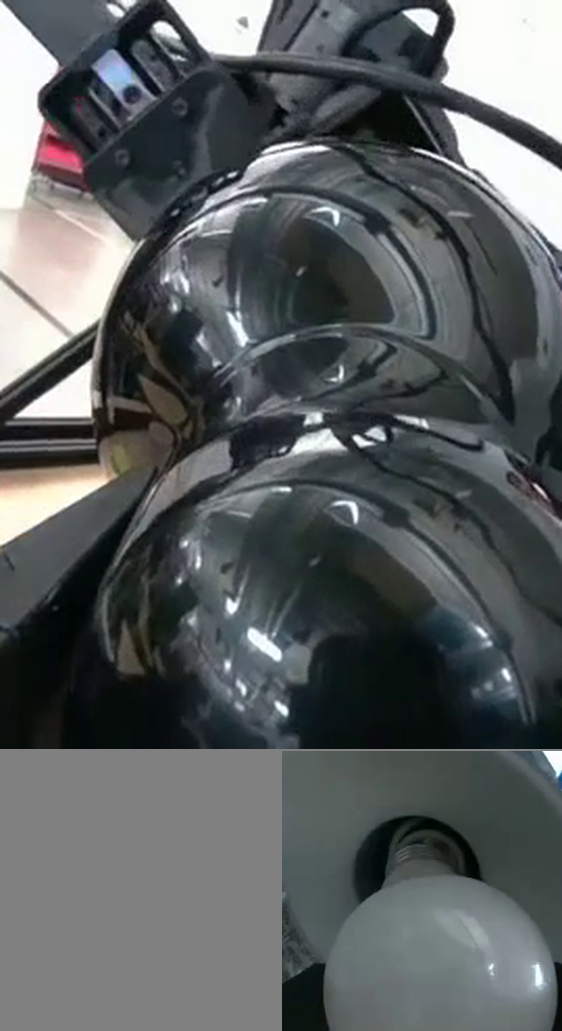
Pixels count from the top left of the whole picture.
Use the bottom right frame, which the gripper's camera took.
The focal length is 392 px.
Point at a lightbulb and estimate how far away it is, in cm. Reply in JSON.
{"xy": [433, 994], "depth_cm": 7.9}
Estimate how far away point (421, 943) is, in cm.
8.1
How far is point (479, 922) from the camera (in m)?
0.083
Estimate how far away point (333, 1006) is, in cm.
8.6
